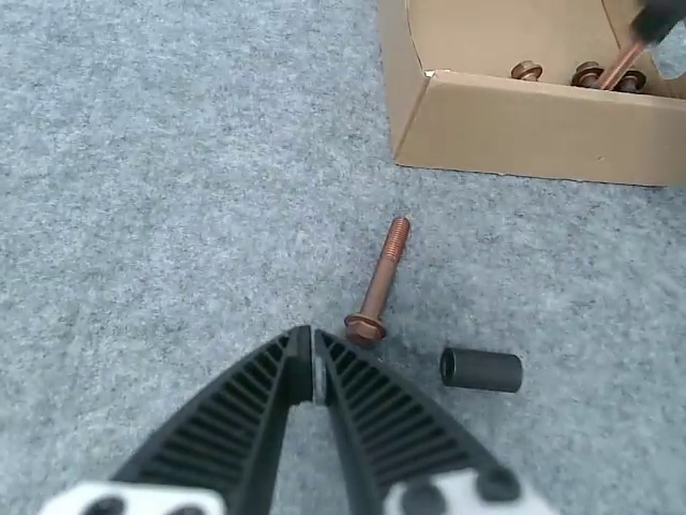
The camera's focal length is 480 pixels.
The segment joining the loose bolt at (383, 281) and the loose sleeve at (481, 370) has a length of 6 cm.
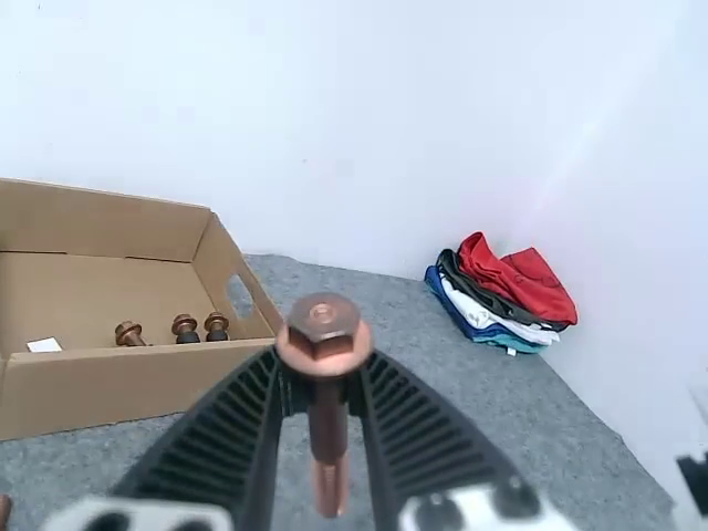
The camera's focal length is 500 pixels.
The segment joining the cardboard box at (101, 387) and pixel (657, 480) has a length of 65 cm.
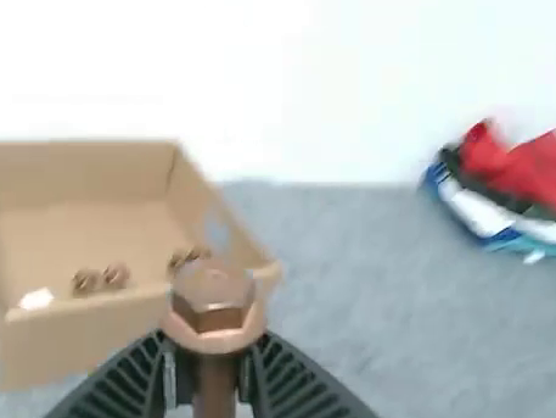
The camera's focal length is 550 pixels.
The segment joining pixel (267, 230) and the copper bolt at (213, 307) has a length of 45 cm.
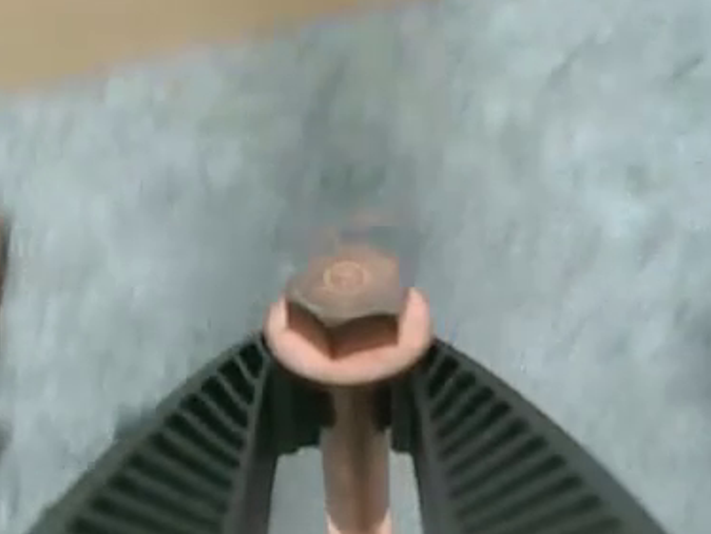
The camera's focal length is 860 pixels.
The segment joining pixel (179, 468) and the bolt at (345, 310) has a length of 3 cm.
